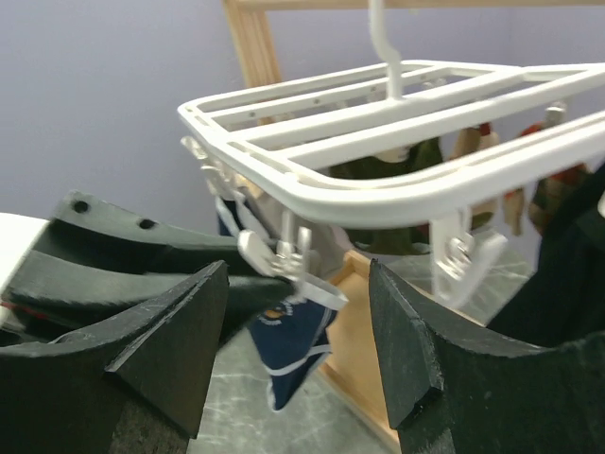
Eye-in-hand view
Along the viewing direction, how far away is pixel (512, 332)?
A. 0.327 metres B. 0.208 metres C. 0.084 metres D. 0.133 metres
A

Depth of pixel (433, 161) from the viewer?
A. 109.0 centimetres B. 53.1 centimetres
B

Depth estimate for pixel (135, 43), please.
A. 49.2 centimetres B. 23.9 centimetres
A

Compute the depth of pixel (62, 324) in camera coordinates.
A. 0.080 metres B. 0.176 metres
B

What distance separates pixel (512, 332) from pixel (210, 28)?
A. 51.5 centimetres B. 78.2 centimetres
A

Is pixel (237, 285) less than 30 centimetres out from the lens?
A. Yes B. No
A

